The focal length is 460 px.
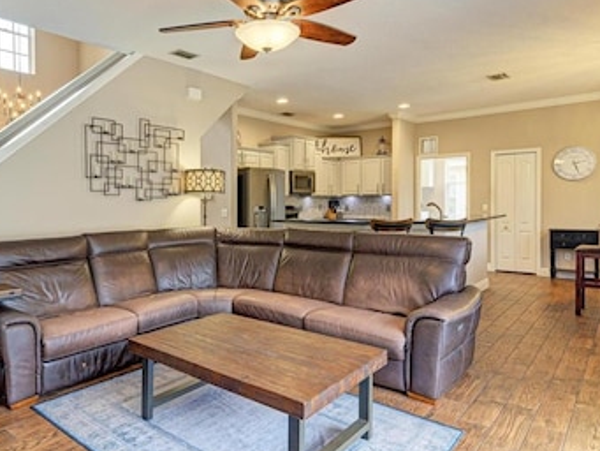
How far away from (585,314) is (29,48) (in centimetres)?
960

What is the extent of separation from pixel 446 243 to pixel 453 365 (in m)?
0.96

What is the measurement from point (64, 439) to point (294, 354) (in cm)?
134

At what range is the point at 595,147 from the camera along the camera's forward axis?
741 centimetres

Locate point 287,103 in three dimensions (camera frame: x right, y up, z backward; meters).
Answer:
(-0.25, 1.94, -7.15)

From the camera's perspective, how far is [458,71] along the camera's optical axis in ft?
18.6

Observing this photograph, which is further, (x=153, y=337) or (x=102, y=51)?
(x=102, y=51)

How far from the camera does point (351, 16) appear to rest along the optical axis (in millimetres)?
3731

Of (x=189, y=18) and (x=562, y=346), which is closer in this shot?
(x=189, y=18)

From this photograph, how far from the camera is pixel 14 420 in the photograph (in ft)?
8.31

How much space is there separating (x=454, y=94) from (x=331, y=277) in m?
4.12

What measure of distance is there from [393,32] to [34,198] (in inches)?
139

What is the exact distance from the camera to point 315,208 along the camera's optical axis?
30.6 ft

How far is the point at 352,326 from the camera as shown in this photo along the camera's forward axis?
3.33 meters

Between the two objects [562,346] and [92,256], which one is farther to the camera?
[562,346]

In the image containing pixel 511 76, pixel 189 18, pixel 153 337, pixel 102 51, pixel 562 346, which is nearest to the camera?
pixel 153 337

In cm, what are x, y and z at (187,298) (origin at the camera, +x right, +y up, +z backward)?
(-99, -62, -382)

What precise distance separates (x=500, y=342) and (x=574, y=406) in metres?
1.23

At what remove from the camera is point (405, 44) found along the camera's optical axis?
456 centimetres

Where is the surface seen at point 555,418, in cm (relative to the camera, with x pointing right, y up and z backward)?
(144, -111, -302)

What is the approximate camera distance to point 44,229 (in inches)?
149

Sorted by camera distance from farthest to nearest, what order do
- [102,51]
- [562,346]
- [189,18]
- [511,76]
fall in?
[102,51], [511,76], [562,346], [189,18]

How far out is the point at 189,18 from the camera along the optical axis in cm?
357
